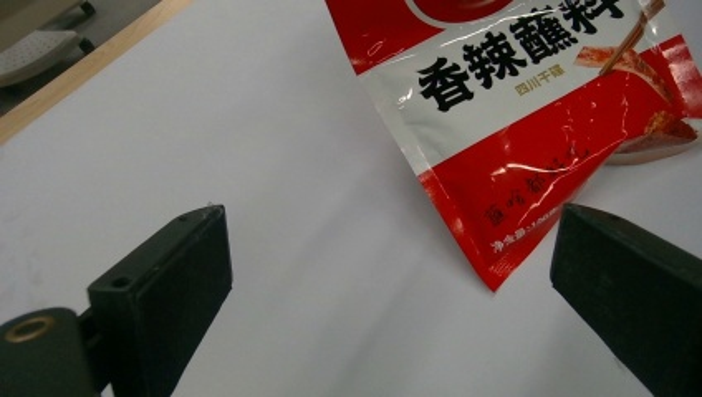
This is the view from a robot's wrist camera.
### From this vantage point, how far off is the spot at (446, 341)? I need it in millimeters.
Around 171 millimeters.

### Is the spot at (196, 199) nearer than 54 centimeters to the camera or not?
Yes

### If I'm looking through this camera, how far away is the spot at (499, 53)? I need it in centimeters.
I'd say 17.9 centimeters.

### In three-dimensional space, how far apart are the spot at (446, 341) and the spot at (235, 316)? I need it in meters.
My estimate is 0.112 meters.

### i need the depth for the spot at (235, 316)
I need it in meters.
Close to 0.197 meters.

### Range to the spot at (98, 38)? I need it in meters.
Somewhere near 1.556 meters.

